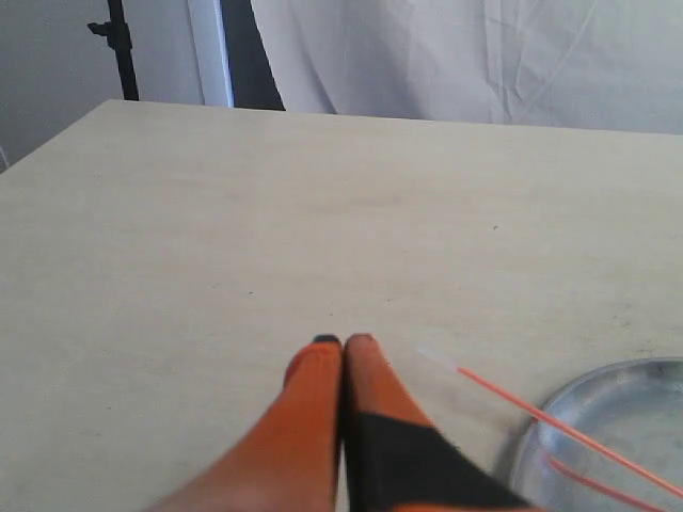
Prompt: Estimate, in the real 3D scene, the distance from the spot at pixel (335, 197) to the spot at pixel (50, 372). Answer in centimetres. Tell me briefly.
Response: I get 27.4 cm.

Prompt: Give the pixel coordinates of a stick. Answer 'N/A' if you can't see it.
Response: (554, 421)

